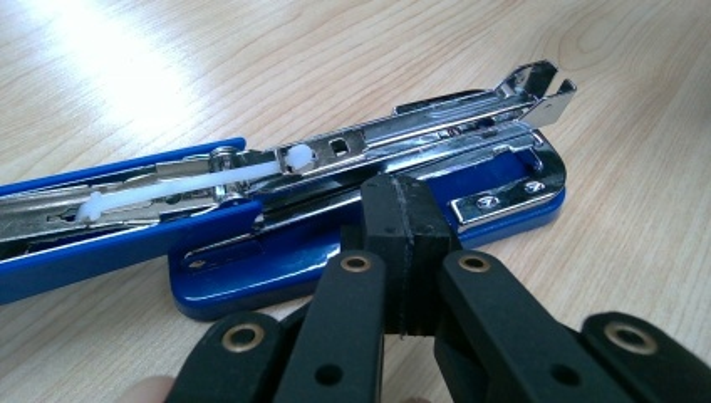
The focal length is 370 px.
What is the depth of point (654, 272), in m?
0.12
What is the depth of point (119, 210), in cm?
8.9
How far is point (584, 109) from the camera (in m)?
0.16
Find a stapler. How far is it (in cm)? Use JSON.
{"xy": [223, 205], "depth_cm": 9.2}
